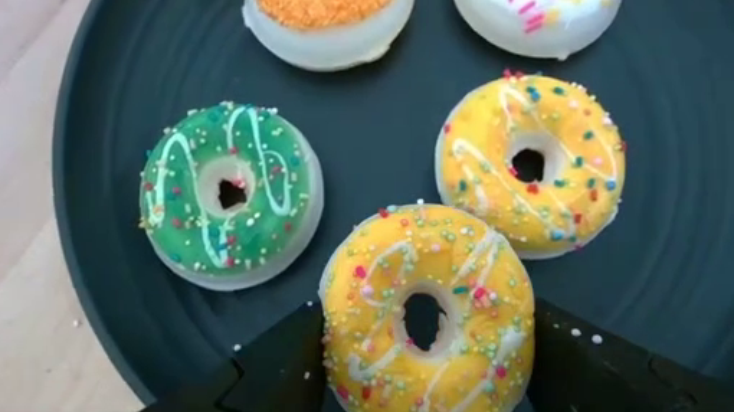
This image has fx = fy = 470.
**Would the mint donut @ x=232, y=179 go between two walls 4 in apart? (yes/no)**
Yes

**Please tell me the depth of the mint donut @ x=232, y=179 as seen from the camera.**
5.0 in

**Camera-to-black plate range?**
4.9 in

**Measure the black plate @ x=703, y=277 to the yellow-iced donut @ x=433, y=396, straight line.**
3.3 in

